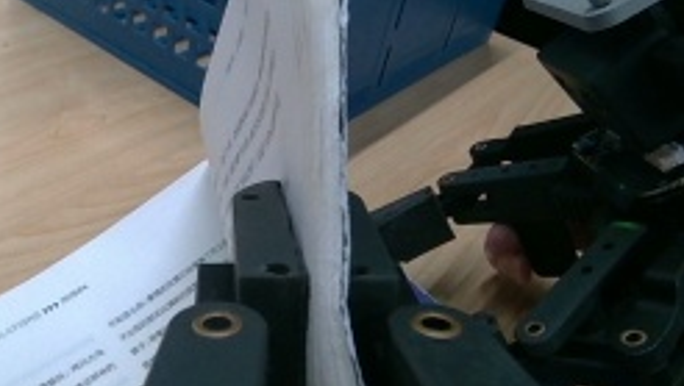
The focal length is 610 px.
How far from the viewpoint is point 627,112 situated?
0.175m

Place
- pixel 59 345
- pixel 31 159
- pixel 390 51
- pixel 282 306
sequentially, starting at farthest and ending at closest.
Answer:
1. pixel 390 51
2. pixel 31 159
3. pixel 59 345
4. pixel 282 306

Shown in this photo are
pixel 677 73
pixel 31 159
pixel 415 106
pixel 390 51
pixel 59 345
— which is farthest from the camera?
pixel 415 106

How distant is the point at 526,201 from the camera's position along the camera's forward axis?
0.224 m

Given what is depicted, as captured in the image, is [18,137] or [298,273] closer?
[298,273]

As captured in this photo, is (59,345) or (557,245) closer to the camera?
(59,345)

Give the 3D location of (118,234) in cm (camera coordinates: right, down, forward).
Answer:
(-9.3, 1.7, 24.1)

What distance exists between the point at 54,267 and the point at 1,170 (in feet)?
0.238

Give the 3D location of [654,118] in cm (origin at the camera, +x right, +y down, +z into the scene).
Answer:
(8.3, -2.0, 17.7)

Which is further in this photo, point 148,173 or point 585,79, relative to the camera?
point 148,173

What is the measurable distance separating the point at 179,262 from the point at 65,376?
64mm

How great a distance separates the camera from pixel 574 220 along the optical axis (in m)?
0.220

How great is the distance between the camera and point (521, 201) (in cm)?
22.5

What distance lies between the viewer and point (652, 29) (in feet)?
0.557

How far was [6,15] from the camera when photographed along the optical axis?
0.377 m

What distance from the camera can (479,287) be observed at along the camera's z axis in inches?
10.83

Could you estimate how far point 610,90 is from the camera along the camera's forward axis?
171 millimetres

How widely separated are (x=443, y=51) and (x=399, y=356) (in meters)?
0.378

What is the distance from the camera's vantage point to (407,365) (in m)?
0.070

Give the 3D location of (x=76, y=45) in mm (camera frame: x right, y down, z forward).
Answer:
(-166, -93, 366)

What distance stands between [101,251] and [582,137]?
183mm

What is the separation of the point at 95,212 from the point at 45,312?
61mm

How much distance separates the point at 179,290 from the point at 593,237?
0.147 m
